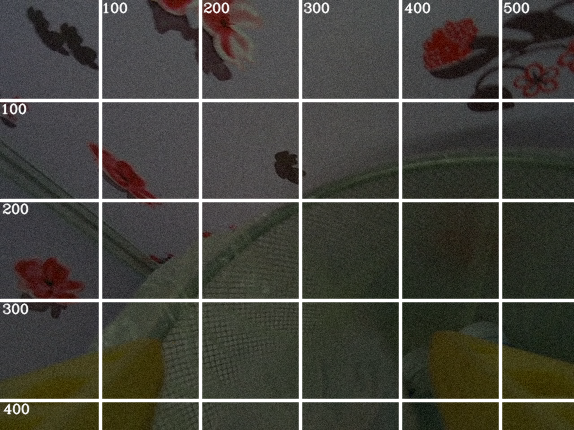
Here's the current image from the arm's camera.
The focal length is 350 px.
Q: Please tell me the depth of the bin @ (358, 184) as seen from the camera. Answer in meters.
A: approximately 0.181 m
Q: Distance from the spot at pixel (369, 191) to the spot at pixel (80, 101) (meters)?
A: approximately 0.346 m
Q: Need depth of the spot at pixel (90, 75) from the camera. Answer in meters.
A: approximately 0.334 m
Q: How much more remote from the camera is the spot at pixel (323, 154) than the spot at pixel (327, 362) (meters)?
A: approximately 0.056 m
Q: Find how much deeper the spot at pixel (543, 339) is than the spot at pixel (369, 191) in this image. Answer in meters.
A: approximately 0.027 m
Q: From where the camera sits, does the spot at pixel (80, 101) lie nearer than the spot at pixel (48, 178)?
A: yep
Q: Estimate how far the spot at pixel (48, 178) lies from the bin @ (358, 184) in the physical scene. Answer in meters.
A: approximately 0.581 m
